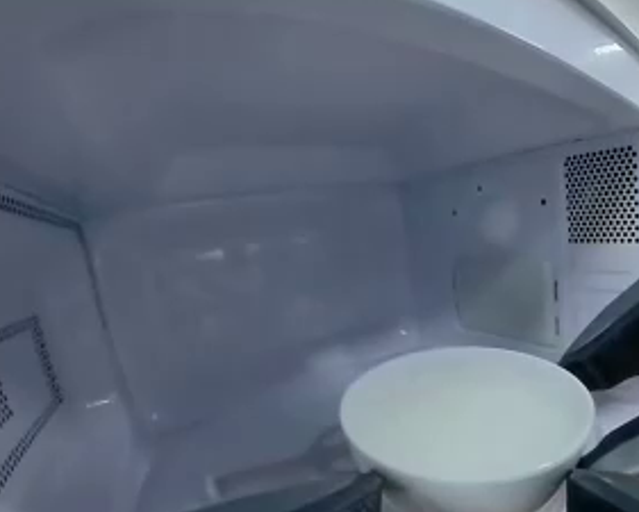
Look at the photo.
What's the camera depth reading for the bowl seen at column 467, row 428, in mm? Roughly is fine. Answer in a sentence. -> From where the picture was taken, the bowl seen at column 467, row 428 is about 91 mm away.
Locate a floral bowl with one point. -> I don't see a floral bowl.
